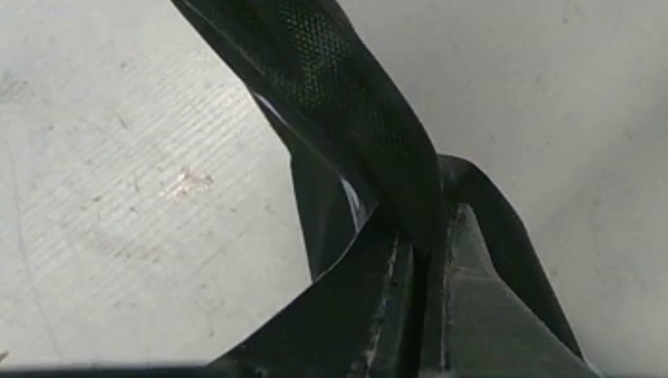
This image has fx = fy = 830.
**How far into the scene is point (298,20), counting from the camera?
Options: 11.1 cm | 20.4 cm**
11.1 cm

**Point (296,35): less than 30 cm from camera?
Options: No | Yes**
Yes

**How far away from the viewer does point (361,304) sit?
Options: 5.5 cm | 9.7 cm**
9.7 cm

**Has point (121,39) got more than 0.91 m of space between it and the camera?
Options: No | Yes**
No

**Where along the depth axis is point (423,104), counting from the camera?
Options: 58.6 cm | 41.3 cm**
41.3 cm

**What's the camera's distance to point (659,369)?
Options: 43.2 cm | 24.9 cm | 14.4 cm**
43.2 cm

